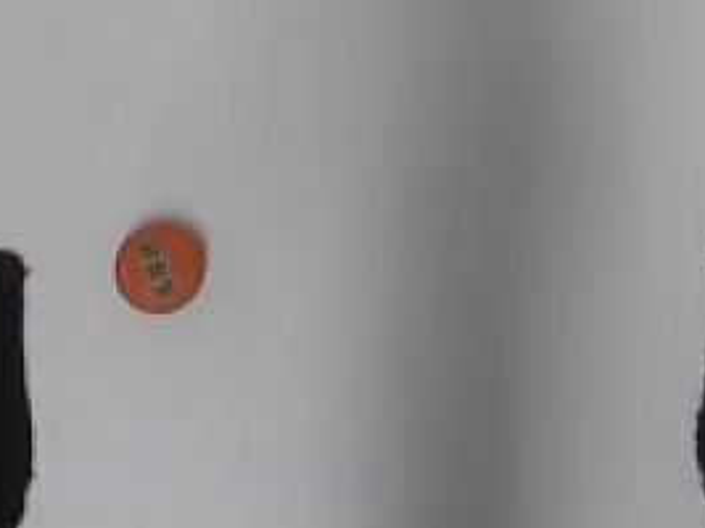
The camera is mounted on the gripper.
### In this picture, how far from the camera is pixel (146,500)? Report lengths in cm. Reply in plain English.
The distance from the camera to pixel (146,500) is 43 cm.

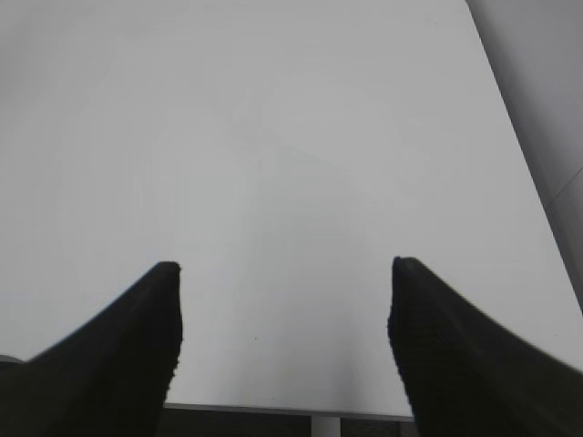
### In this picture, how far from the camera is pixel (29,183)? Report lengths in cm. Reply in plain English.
The distance from the camera to pixel (29,183) is 40 cm.

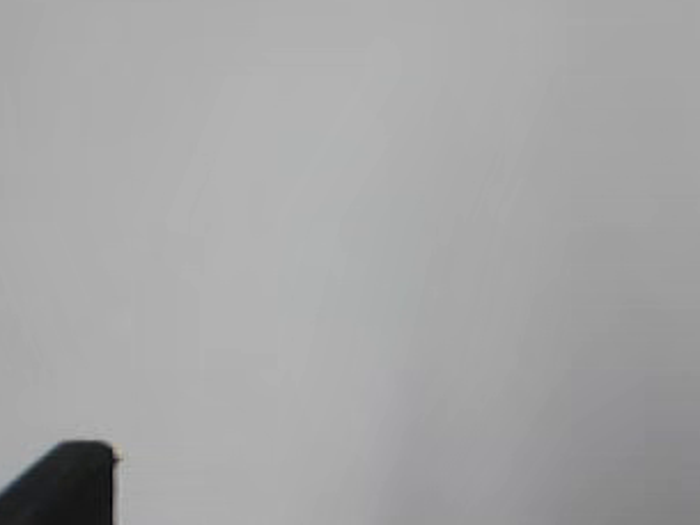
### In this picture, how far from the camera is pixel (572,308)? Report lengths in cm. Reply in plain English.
The distance from the camera to pixel (572,308) is 32 cm.

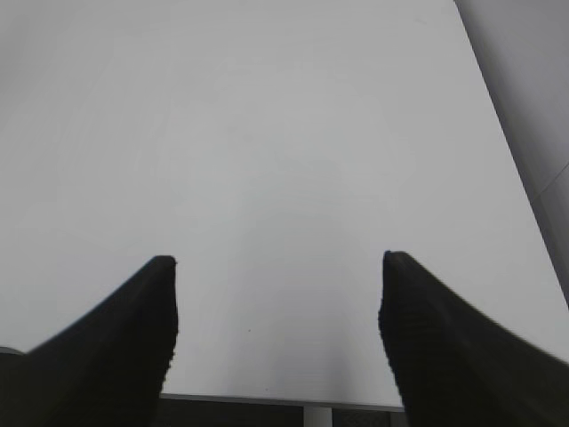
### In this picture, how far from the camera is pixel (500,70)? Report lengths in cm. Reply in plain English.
The distance from the camera to pixel (500,70) is 57 cm.

